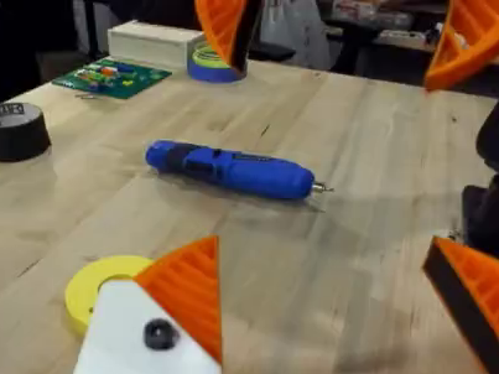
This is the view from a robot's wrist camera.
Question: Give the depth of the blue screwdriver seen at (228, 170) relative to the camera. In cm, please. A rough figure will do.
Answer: Its depth is about 52 centimetres.

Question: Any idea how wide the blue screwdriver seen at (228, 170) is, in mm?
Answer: Approximately 45 millimetres.

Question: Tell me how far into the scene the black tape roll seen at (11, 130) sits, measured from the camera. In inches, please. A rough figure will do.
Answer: 22 inches or so.

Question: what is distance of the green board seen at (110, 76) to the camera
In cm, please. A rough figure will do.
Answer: Looks like 87 centimetres.

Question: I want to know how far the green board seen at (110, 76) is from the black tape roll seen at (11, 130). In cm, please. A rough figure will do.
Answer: That's roughly 35 centimetres.

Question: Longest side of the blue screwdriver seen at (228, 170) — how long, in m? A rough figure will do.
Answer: close to 0.23 metres

